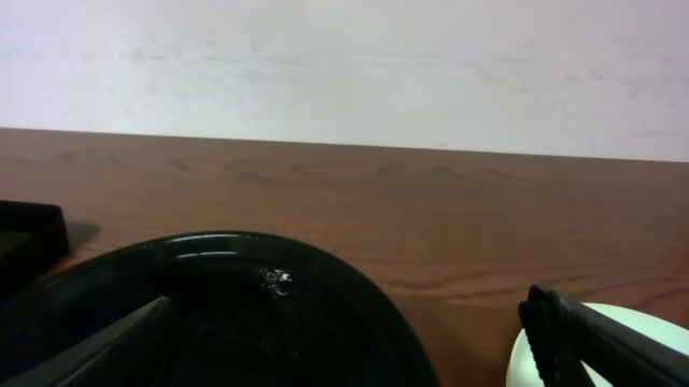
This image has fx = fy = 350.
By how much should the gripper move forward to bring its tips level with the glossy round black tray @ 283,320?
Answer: 145mm
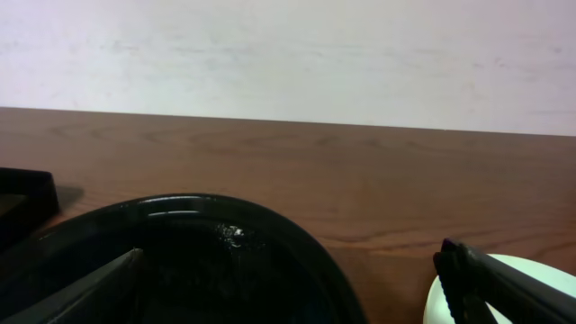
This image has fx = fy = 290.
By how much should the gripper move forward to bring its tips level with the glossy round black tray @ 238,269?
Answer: 144mm
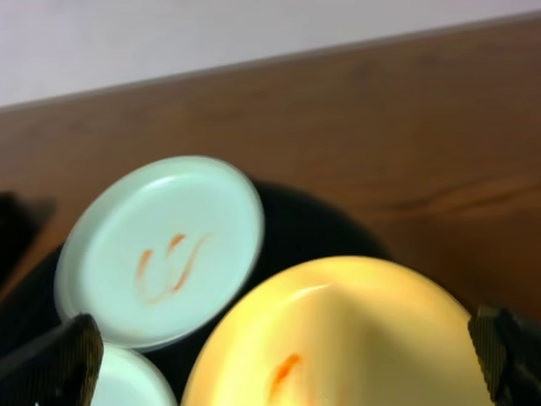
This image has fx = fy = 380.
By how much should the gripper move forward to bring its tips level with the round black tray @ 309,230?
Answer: 208mm
